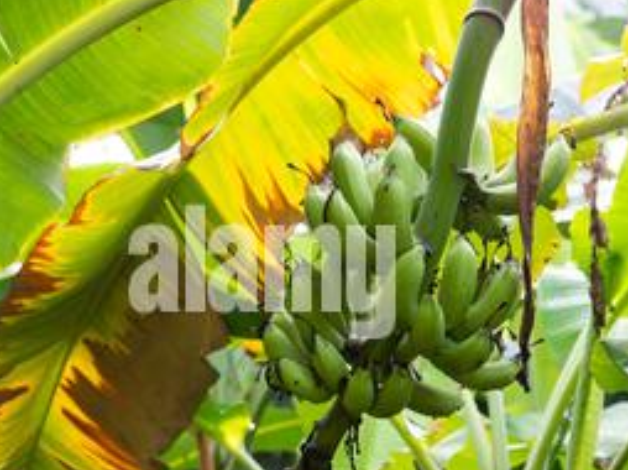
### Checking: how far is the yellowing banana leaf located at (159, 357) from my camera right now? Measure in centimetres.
about 318.1cm

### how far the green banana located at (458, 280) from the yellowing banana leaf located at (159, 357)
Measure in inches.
about 30.3in

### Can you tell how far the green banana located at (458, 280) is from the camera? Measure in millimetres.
about 2526mm

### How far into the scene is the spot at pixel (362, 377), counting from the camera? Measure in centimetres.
about 245.7cm

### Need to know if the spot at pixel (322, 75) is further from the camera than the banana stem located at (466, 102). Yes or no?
yes

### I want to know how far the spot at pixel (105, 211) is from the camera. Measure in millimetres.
about 3090mm

